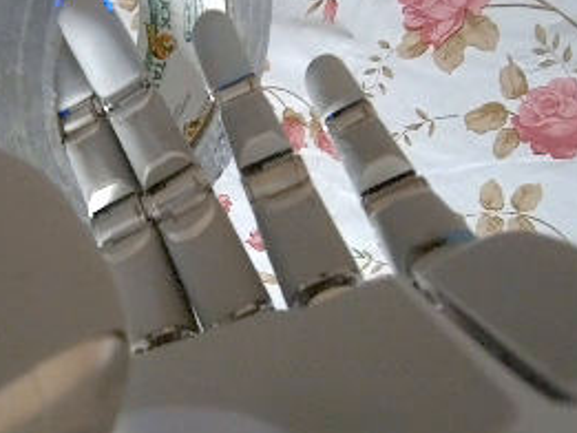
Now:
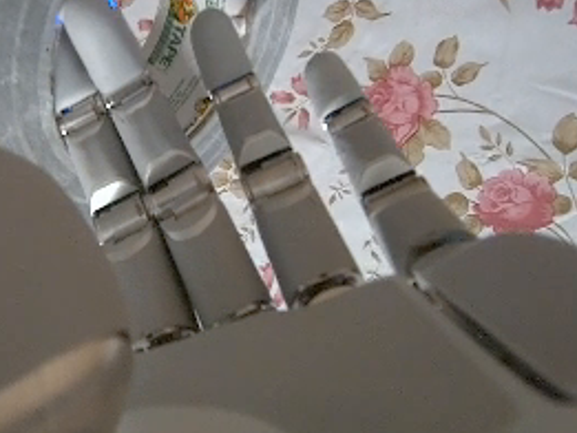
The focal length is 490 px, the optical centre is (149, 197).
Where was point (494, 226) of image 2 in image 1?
[531, 145]
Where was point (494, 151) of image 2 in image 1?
[548, 56]
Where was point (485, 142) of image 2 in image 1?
[539, 44]
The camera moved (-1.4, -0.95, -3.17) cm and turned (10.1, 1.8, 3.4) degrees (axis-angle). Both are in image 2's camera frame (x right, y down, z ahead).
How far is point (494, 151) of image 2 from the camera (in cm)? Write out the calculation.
Match in image 1: (548, 56)
Lens distortion: small, but non-square pixels can throw off triangulation
Depth ≈ 36.7 cm
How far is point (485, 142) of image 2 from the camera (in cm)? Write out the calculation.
Match in image 1: (539, 44)
Lens distortion: small, but non-square pixels can throw off triangulation
Depth ≈ 37.0 cm
